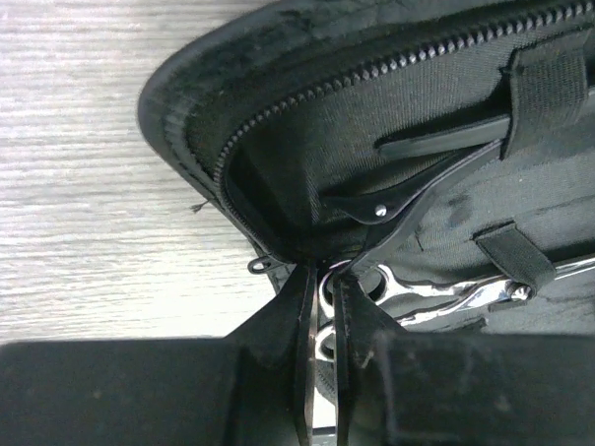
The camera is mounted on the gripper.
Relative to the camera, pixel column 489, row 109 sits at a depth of 12 cm.
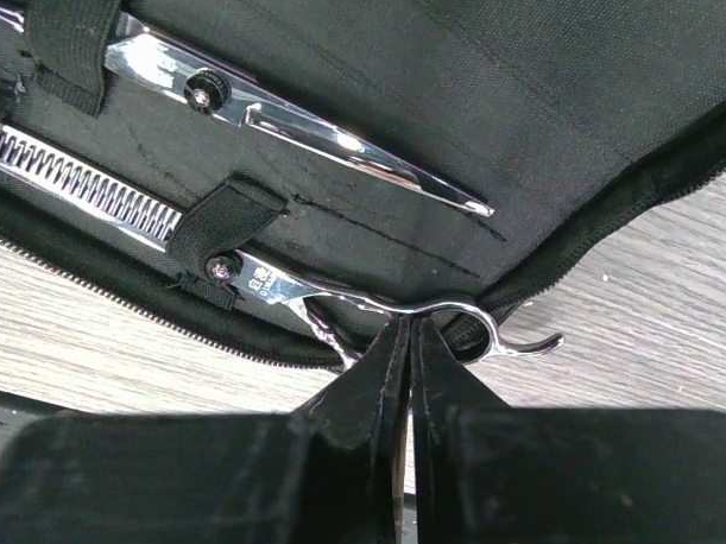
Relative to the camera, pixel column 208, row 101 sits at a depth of 12 cm.
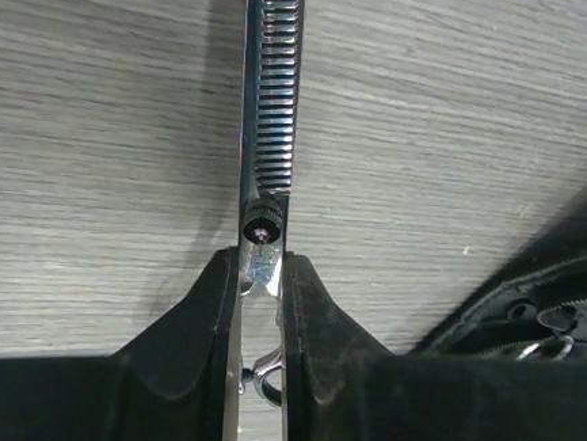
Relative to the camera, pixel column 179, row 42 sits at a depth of 12 cm.
